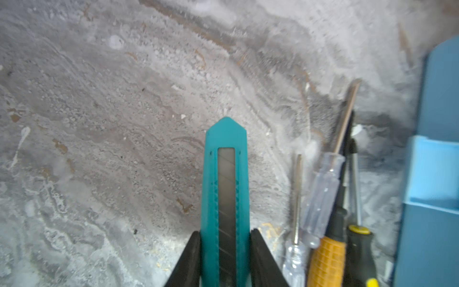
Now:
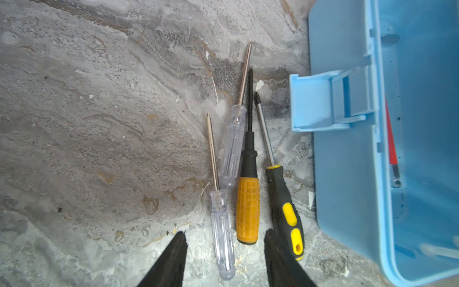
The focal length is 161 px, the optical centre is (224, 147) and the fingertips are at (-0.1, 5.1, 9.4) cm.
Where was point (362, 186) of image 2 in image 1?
out of view
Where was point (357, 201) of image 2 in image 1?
out of view
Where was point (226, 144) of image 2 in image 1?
[311, 193]
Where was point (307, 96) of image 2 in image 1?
[432, 165]
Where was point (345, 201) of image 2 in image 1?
out of view
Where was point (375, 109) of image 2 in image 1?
out of view
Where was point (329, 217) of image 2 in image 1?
out of view
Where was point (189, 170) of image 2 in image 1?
[267, 214]
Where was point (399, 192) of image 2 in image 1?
out of view
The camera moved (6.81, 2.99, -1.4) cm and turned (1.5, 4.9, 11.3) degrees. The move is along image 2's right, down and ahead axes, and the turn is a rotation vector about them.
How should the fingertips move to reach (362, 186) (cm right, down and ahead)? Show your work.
Match in image 1: out of view, so can't triangulate
Depth by eye ~ 12.6 cm
Right of the camera ~ 10.8 cm
Down from the camera ~ 2.8 cm
Offset = (right, down, depth) - fingertips = (10.8, 2.8, 12.6) - (-0.1, 5.1, 9.4) = (10.9, -2.3, 3.2) cm
If I closed now, would that point be between the fingertips? no
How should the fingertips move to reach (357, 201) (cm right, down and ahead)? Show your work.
Match in image 1: out of view, so can't triangulate
Depth by eye ~ 13.0 cm
Right of the camera ~ 10.7 cm
Down from the camera ~ 4.1 cm
Offset = (right, down, depth) - fingertips = (10.7, 4.1, 13.0) - (-0.1, 5.1, 9.4) = (10.8, -1.0, 3.6) cm
If I closed now, would that point be between the fingertips? no
